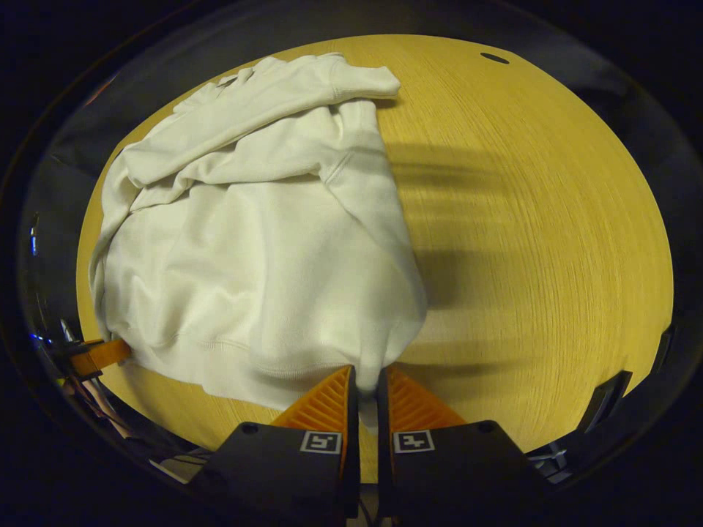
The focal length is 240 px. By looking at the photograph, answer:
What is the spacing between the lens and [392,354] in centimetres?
13.0

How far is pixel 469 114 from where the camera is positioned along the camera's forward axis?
0.532ft

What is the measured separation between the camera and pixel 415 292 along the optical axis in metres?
0.136

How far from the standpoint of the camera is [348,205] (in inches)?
5.54

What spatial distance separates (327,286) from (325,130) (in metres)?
0.135

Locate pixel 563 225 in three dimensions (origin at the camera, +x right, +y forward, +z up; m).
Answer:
(0.170, 0.130, 0.037)

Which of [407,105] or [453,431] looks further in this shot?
[407,105]

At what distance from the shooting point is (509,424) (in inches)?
4.33

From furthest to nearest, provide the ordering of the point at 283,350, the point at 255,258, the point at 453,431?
1. the point at 255,258
2. the point at 283,350
3. the point at 453,431

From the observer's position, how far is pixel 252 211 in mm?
151

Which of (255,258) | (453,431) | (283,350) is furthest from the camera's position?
(255,258)

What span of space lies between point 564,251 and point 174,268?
1.026ft

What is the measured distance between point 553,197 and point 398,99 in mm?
180

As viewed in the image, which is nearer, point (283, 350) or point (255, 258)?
point (283, 350)

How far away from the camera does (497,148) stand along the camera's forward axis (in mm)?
151

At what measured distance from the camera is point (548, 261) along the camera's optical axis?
129 millimetres

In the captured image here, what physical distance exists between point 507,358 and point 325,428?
0.424ft

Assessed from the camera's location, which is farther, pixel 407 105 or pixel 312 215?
pixel 407 105

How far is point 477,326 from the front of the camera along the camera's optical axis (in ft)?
0.436

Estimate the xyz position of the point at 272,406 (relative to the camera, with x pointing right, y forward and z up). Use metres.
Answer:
(-0.061, 0.136, -0.118)

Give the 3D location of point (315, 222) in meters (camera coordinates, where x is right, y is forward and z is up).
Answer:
(-0.022, 0.143, 0.029)

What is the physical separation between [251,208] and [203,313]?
97 millimetres

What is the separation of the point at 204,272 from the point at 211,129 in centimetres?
16.5
